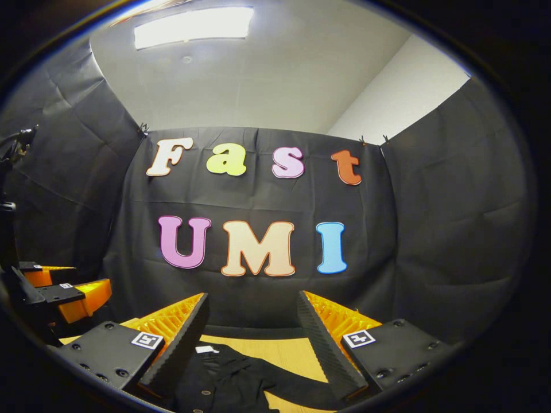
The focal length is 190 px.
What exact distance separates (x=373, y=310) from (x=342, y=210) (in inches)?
26.74

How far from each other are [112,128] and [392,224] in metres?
1.772

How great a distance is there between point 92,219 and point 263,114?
2376 mm

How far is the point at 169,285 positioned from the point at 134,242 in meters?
0.325

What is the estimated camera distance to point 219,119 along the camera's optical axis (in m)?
2.357

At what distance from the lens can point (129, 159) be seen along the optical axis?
2.950 ft

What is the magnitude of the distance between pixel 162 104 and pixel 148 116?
14.06 inches

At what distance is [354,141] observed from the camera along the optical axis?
1.245 meters

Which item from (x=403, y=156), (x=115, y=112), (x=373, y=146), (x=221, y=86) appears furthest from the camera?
(x=221, y=86)

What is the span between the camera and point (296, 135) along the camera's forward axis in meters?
1.183

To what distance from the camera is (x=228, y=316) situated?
0.735 meters

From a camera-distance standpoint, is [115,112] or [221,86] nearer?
[115,112]

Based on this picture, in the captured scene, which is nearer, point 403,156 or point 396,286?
point 396,286

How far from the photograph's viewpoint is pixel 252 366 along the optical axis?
1.283 feet

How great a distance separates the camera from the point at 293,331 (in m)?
0.746

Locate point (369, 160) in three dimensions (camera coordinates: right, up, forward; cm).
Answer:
(66.1, 37.4, 116.8)

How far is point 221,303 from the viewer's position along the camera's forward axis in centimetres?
75.1

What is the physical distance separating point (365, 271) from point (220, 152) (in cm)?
111.5

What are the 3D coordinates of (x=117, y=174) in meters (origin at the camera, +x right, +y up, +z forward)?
(-0.902, 0.251, 0.807)

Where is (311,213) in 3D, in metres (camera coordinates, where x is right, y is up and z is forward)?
(0.190, -0.035, 0.967)

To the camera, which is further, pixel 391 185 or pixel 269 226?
pixel 391 185

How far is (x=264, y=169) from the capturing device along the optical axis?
3.415 feet

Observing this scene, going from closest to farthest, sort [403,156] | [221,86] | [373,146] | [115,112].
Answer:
[115,112] < [403,156] < [373,146] < [221,86]
